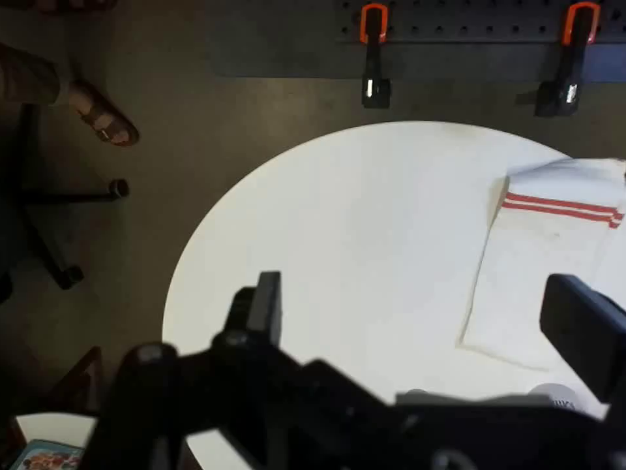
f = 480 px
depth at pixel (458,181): 0.703 m
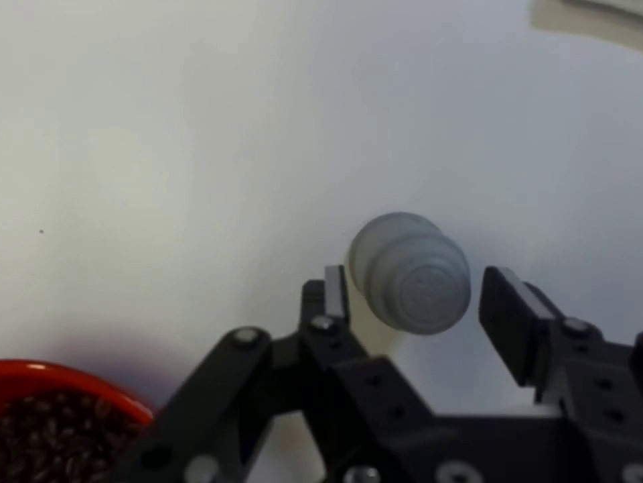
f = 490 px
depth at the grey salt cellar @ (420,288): 0.159 m
